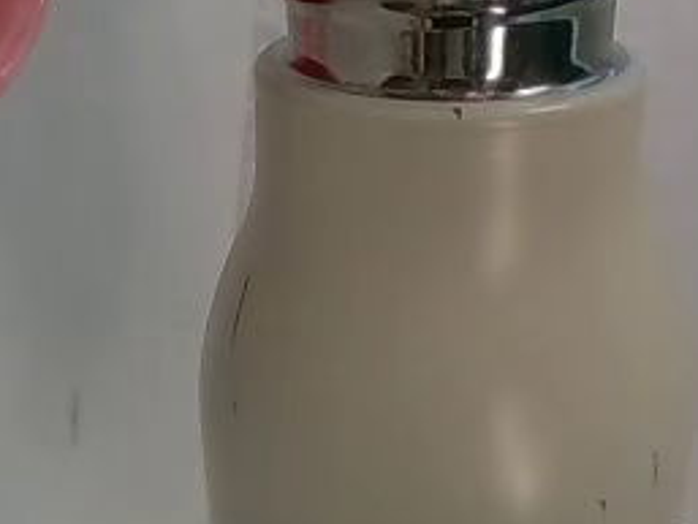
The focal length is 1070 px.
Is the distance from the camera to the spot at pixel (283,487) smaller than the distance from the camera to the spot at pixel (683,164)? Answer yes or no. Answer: Yes.
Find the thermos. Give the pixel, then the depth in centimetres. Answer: (444,424), 12 cm
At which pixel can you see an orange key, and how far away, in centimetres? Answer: I can't see the orange key here.
